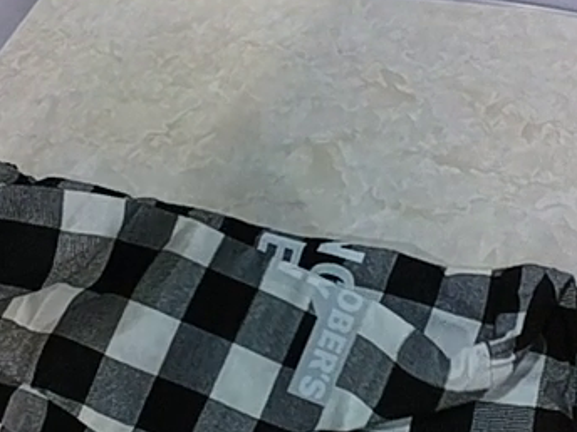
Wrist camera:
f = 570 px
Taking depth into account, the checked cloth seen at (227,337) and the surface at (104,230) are 4.6 in apart.
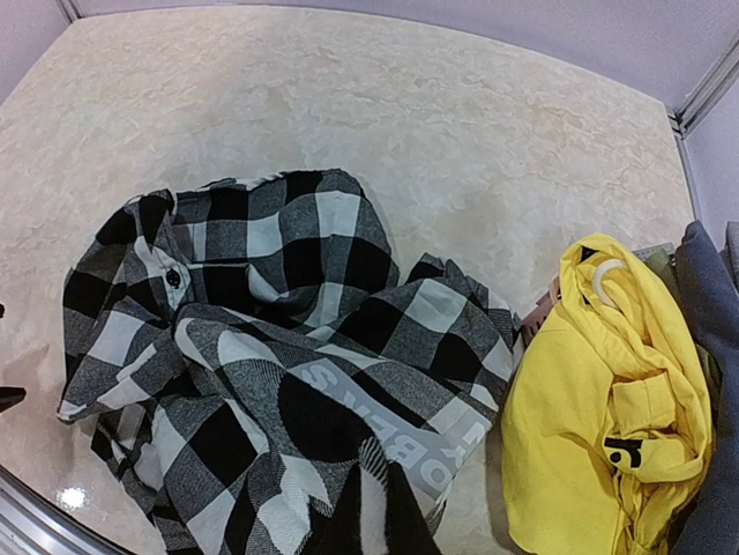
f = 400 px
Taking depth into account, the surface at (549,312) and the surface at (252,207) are 10.5 in apart.
